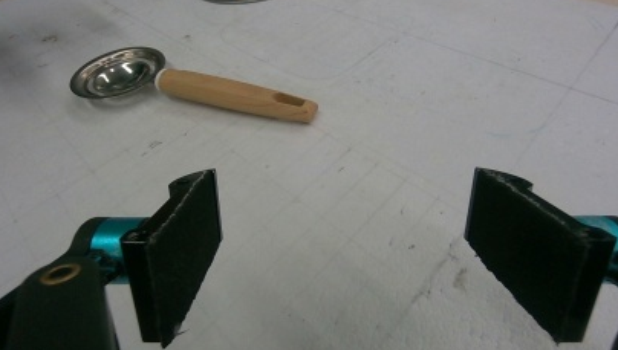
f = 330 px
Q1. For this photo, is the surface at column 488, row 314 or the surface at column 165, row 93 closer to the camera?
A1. The surface at column 488, row 314.

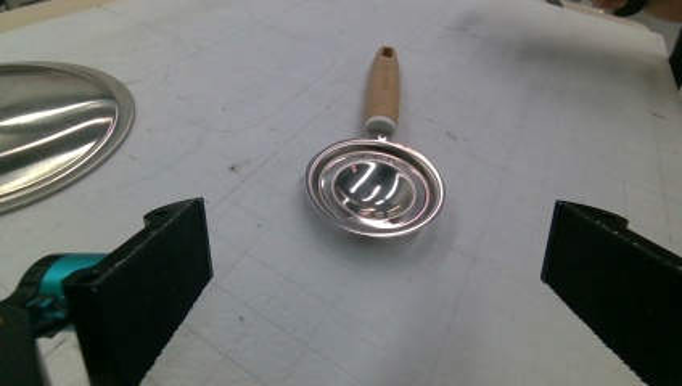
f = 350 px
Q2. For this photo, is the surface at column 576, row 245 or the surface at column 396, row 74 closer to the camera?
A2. The surface at column 576, row 245.

